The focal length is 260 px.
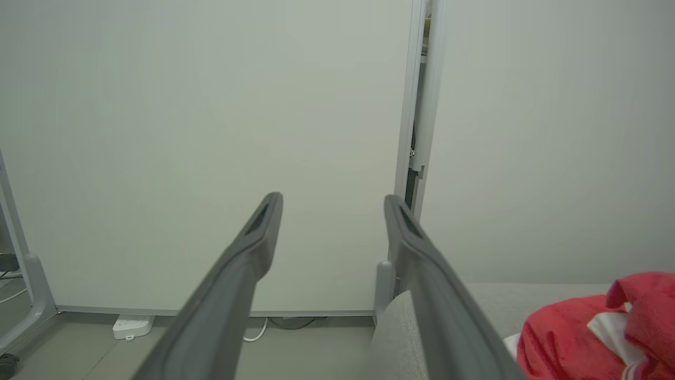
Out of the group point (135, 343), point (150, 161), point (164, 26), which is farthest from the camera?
point (135, 343)

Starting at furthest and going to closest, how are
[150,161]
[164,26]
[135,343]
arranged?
[135,343], [150,161], [164,26]

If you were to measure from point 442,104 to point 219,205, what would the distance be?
57.6 centimetres

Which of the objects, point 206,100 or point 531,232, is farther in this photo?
point 531,232

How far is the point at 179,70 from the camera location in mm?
537

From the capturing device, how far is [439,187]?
2.107ft

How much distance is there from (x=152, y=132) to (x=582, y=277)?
1239 millimetres

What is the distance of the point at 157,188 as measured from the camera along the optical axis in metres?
0.60

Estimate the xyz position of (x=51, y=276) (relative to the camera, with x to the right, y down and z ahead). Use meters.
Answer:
(-0.771, 0.237, 0.658)

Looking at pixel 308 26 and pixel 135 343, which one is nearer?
pixel 308 26

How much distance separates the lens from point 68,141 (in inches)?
22.20

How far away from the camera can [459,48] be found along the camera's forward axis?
21.59 inches

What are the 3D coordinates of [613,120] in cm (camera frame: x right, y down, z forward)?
(69.8, -17.2, 60.6)

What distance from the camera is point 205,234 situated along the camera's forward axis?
643 millimetres

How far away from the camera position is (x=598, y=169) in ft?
2.11

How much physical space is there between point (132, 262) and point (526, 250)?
1067 mm

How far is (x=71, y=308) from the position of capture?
2.261 feet

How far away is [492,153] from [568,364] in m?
0.50

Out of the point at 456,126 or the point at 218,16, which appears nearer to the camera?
the point at 218,16

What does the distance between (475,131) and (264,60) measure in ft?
1.65

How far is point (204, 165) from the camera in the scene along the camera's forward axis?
595 millimetres

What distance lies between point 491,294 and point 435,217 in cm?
28.1

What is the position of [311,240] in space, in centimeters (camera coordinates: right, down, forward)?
(-5.9, 13.2, 66.1)
